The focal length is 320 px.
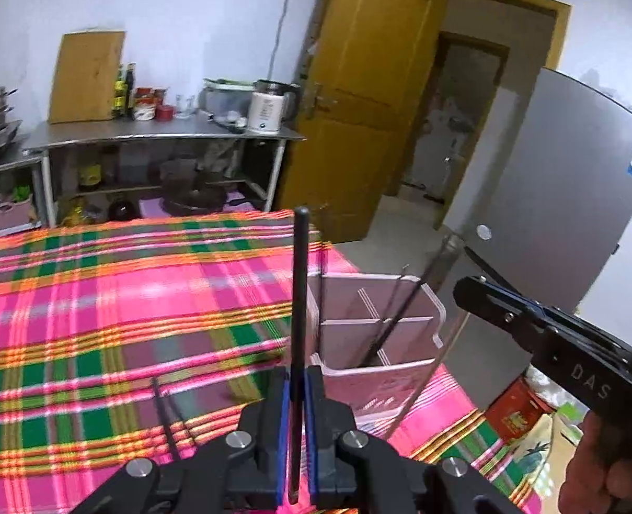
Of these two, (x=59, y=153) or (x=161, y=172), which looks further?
(x=161, y=172)

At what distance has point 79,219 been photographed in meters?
1.219

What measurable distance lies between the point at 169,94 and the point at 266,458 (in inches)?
65.86

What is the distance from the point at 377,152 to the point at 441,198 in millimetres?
2443

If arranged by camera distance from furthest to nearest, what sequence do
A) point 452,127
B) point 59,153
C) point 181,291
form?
point 452,127 > point 59,153 > point 181,291

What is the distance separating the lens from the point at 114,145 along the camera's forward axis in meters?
1.214

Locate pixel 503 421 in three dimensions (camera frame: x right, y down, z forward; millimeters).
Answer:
(853, 695, 1120)

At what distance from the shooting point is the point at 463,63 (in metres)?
2.705

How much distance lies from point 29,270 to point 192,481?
0.530 m

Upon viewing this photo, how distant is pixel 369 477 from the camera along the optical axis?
0.202 feet

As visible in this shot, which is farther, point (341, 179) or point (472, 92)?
point (472, 92)

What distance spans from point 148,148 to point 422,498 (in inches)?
64.15

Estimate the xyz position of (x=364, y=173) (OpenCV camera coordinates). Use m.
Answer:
(0.301, -0.521, 1.951)

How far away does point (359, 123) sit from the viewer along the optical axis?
5.531 feet

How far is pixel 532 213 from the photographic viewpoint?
0.900 metres

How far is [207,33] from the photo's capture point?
1251 millimetres

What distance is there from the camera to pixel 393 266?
2.159 meters

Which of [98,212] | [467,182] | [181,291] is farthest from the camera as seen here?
[467,182]

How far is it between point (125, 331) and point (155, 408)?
0.366 ft

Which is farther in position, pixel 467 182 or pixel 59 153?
pixel 467 182

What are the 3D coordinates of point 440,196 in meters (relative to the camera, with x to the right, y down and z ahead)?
(1.643, -0.819, 3.980)

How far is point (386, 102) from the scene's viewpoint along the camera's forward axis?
1.709 metres

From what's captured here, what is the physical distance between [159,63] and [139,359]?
147.6cm
